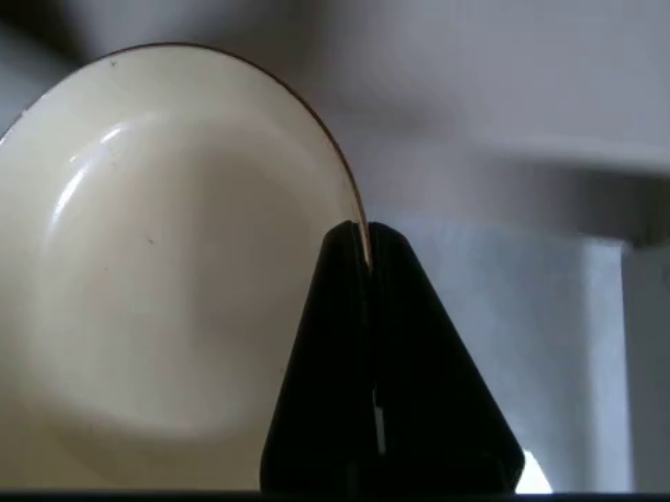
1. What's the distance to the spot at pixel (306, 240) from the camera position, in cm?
about 16.0 centimetres
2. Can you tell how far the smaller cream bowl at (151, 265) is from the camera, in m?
about 0.176 metres
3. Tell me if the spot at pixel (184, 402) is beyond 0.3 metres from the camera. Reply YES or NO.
NO
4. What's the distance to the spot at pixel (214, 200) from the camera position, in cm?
about 17.1 centimetres
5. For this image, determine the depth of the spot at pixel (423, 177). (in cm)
about 50.4 centimetres
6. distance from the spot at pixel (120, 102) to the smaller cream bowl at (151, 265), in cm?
about 6.1 centimetres
